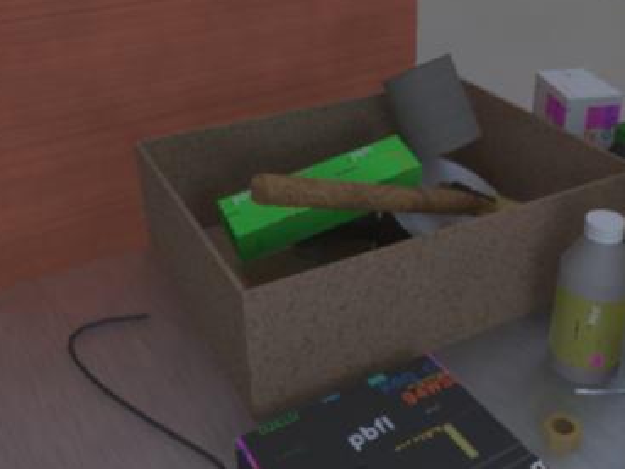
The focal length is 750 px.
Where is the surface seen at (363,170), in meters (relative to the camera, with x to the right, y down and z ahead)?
(0.049, -0.063, 0.732)

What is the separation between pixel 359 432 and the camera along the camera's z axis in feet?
1.786

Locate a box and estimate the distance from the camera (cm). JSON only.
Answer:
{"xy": [295, 224], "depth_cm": 71.1}

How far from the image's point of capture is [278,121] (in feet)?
2.720

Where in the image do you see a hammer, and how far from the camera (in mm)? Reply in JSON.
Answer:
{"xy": [371, 197], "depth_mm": 658}

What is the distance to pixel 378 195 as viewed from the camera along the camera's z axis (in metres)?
0.663

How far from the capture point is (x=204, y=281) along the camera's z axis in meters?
0.640

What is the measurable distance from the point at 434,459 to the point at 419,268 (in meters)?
0.153

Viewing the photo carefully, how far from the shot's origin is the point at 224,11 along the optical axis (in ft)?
3.377

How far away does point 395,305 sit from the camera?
0.614 metres

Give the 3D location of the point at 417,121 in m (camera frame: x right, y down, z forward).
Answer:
(0.108, -0.118, 0.772)

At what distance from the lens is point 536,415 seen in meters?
0.589

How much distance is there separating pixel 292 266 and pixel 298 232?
2.63 inches

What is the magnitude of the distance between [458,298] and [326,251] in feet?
0.640

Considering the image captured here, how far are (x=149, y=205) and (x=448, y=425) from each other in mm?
388

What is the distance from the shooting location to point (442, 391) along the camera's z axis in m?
0.573
